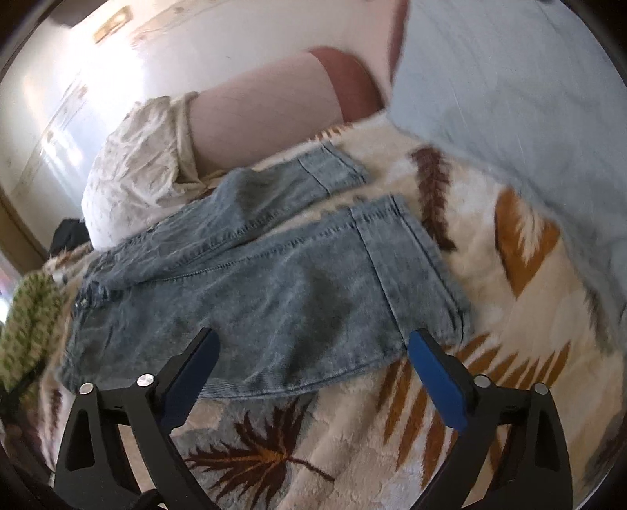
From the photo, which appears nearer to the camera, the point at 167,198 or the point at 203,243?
the point at 203,243

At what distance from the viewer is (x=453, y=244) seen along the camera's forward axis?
7.71 inches

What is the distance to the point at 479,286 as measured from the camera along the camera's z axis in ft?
0.524

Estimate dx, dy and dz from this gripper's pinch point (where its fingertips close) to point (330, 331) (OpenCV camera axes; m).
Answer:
(0.012, 0.012, 0.033)

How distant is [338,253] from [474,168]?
231 millimetres

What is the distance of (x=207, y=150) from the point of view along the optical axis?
45.9 centimetres

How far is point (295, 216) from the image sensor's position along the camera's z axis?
0.288 m

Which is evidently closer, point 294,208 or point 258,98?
point 294,208

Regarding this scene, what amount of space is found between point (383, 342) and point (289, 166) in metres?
0.331

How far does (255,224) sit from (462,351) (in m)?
0.251

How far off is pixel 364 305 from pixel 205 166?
1.571 ft

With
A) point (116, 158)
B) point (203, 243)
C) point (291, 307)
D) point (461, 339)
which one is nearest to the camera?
point (461, 339)

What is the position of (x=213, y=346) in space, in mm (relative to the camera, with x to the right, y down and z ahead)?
(-46, 40, 101)

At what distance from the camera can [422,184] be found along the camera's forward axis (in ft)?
0.858

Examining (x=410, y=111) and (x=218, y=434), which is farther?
(x=410, y=111)

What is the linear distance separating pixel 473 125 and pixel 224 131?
471mm

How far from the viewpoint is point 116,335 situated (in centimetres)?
24.1

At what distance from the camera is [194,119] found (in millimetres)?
434

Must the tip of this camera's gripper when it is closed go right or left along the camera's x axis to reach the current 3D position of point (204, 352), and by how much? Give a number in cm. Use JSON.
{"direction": "left", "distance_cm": 4.7}

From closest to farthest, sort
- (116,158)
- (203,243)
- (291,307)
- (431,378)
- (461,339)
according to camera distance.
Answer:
(431,378) < (461,339) < (291,307) < (203,243) < (116,158)

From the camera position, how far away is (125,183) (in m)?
0.386

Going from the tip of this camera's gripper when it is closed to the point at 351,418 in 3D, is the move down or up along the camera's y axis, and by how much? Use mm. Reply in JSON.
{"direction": "down", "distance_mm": 64}

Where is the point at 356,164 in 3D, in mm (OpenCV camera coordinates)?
(61, -135, 311)

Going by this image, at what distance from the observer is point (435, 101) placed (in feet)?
0.902

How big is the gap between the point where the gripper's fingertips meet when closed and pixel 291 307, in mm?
57

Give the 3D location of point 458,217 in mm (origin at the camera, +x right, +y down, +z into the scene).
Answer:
(152, -46, 214)

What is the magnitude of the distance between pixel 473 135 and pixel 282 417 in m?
0.385
